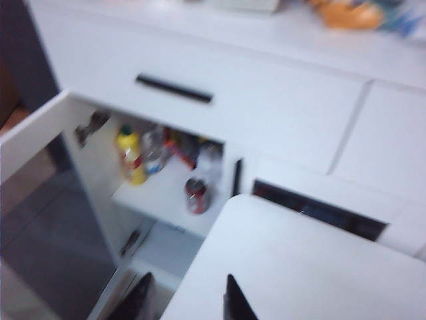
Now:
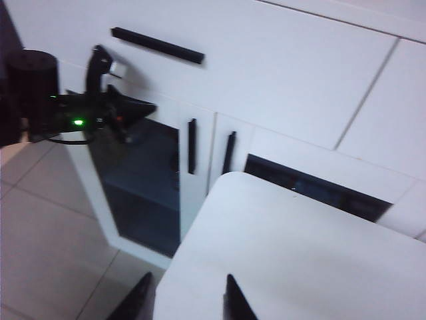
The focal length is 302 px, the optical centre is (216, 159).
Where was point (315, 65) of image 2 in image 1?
[306, 101]
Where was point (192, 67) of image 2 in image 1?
[203, 105]
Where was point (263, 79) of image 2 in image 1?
[264, 113]
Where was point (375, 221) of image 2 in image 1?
[375, 241]
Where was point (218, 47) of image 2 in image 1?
[225, 87]
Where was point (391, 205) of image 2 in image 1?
[388, 224]
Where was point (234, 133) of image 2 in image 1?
[241, 159]
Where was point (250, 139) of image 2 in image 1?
[256, 164]
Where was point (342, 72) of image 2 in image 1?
[329, 107]
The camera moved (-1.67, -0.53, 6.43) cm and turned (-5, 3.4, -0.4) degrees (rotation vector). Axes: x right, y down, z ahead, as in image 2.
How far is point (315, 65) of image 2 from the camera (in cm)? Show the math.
In image 1: (306, 101)
Lens distortion: small
With the camera's turn undone = (306, 101) rotated by (5, -3.4, 0.4) degrees = (289, 75)
Disparity in x = 289 - 315 = -26 px
Pixels from centre = 289 - 216 = 73 px
Depth = (focal length · move right - pixels from centre · move ahead) / disparity = (302 · (-1.67) - 73 · 6.43) / (-26) = (-504.34 - 469.39) / (-26) = -973.73 / (-26) = 37.5 cm
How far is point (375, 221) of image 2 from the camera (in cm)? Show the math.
In image 1: (375, 241)
Lens distortion: small
With the camera's turn undone = (375, 241) rotated by (5, -3.4, 0.4) degrees = (350, 212)
Disparity in x = 350 - 375 = -25 px
Pixels from centre = 350 - 216 = 134 px
Depth = (focal length · move right - pixels from centre · move ahead) / disparity = (302 · (-1.67) - 134 · 6.43) / (-25) = (-504.34 - 861.62) / (-25) = -1365.96 / (-25) = 54.6 cm
